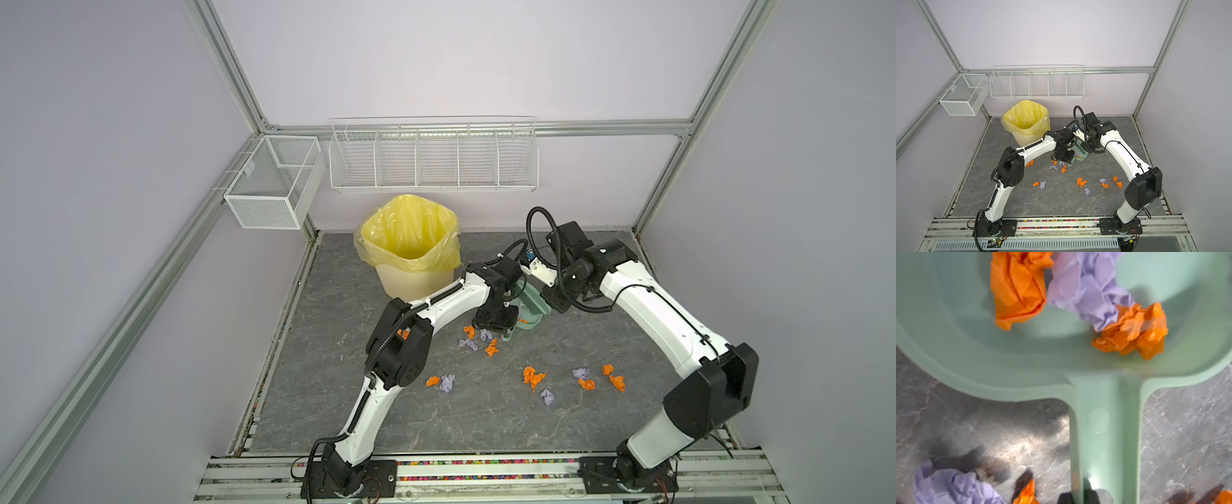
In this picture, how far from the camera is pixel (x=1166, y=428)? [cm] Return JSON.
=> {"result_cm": 13.7}
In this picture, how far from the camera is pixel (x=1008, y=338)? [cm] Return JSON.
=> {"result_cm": 9.7}
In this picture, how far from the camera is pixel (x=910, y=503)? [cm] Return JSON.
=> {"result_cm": 11.2}
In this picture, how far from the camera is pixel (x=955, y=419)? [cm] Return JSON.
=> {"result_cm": 10.4}
